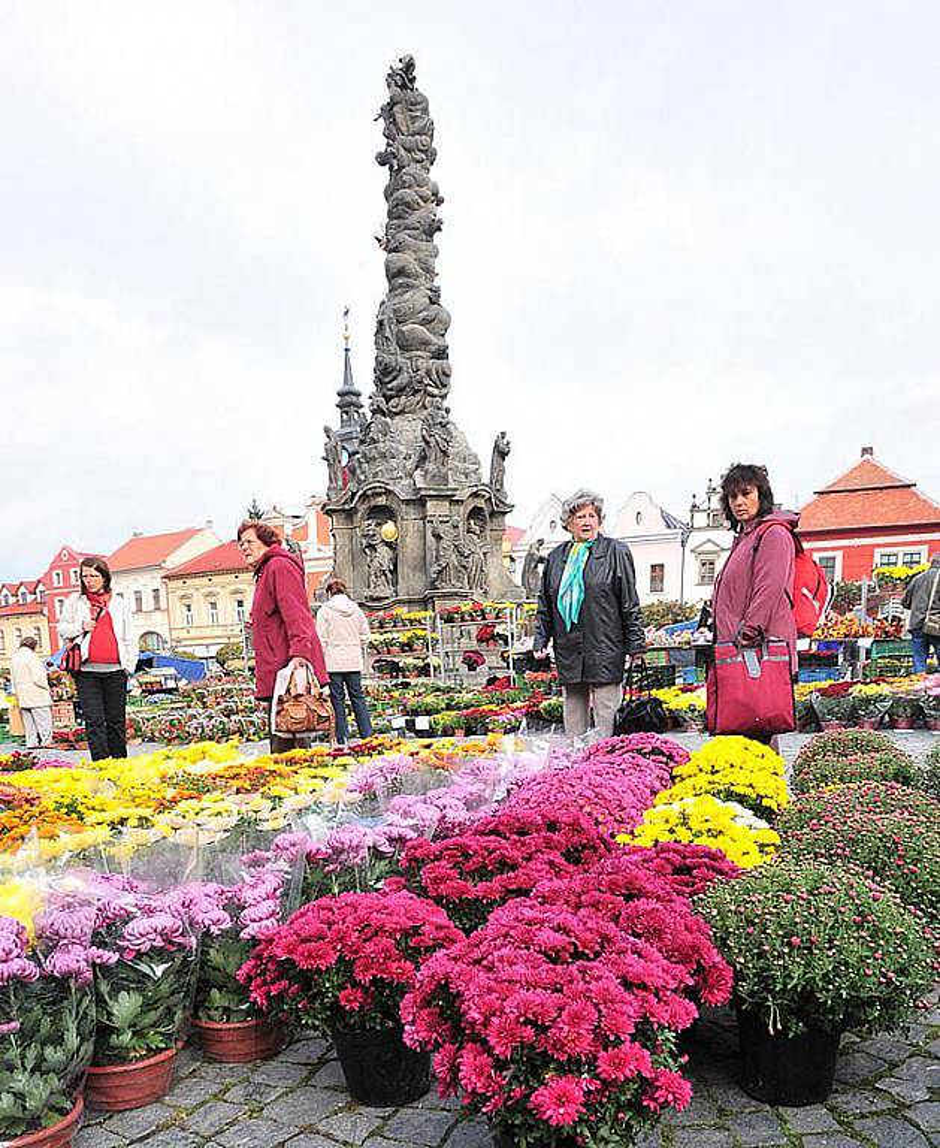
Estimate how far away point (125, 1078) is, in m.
3.055
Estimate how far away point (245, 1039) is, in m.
3.383
